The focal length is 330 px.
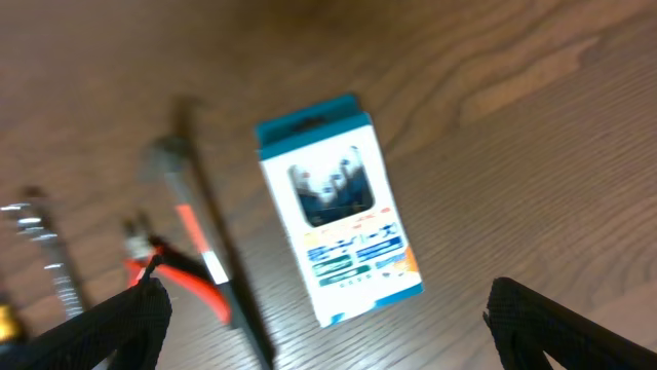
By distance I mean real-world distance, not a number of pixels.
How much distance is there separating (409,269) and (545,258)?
0.118m

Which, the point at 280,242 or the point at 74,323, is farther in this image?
the point at 280,242

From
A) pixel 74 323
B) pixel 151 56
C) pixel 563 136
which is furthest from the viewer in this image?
pixel 563 136

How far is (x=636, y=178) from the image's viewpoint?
0.257 m

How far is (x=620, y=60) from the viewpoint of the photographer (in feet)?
0.813

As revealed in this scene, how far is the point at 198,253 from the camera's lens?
243 millimetres

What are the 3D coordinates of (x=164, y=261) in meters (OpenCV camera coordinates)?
(-0.117, 0.057, 0.241)

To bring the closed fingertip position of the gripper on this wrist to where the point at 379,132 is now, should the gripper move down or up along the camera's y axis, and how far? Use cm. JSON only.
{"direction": "up", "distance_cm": 7.2}

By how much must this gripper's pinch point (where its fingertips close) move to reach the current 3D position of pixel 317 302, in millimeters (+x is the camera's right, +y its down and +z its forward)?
(-5, 47, 134)

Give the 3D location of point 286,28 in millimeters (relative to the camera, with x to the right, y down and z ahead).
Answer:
(-27, -109, 233)

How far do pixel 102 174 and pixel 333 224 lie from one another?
0.167 m

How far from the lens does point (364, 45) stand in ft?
0.777

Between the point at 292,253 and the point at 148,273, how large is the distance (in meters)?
0.103

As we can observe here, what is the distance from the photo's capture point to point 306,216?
0.224 meters

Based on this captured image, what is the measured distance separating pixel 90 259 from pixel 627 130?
41.3 cm

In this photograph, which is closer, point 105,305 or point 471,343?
point 105,305

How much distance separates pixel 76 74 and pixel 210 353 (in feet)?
0.725

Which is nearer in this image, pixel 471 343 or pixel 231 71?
pixel 231 71

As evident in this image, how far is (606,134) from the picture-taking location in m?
0.252

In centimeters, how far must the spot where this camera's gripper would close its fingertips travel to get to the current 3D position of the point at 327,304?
14.3

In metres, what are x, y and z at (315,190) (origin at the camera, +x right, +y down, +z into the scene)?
(-0.007, 0.005, 0.223)

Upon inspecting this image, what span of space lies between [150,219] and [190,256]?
3.9 centimetres

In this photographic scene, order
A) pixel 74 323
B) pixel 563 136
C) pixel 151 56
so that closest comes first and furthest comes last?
pixel 74 323 → pixel 151 56 → pixel 563 136

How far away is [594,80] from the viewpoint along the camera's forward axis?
9.77 inches

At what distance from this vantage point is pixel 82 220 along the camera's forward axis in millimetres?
236

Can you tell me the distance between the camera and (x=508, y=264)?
0.257 m

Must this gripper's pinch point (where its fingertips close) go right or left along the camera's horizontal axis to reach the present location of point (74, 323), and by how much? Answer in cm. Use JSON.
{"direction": "left", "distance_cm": 5.1}
